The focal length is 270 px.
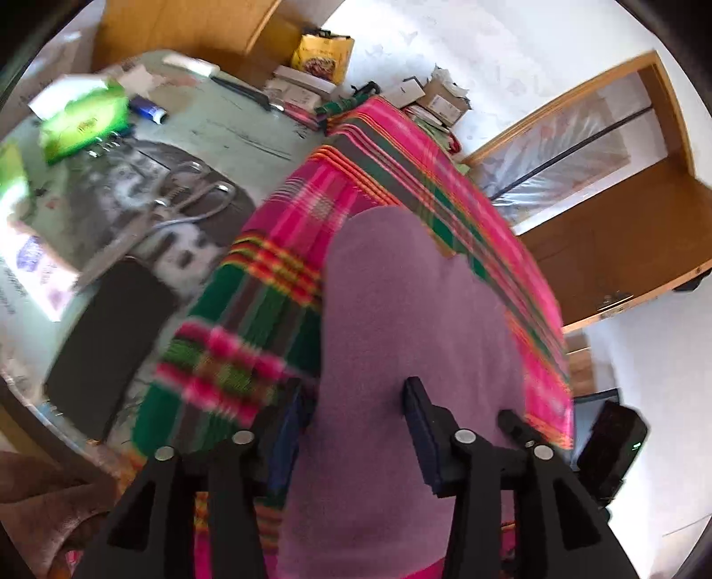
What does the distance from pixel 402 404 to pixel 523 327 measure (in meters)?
0.369

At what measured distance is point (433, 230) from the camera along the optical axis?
0.940ft

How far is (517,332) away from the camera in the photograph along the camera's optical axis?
1.174 feet

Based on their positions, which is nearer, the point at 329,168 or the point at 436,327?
the point at 436,327

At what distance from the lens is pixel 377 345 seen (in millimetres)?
126

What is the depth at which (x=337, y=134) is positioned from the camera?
0.245 m

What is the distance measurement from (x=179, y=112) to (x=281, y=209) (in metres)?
0.333

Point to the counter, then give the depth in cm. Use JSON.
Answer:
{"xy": [232, 129], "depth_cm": 32.0}

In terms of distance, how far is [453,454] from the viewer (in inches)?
2.85

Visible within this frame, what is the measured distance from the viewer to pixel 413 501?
0.106 meters

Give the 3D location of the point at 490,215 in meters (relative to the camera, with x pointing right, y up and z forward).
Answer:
(0.270, 0.191, 0.464)

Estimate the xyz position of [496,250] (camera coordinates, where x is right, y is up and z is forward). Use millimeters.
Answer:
(243, 106, 410)

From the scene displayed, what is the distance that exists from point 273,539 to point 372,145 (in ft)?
1.213

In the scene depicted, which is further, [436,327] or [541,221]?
[541,221]

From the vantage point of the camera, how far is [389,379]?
0.122m

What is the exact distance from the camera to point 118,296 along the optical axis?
0.588ft

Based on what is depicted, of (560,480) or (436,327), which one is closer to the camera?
(560,480)

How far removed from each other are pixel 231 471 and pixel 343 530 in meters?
0.069
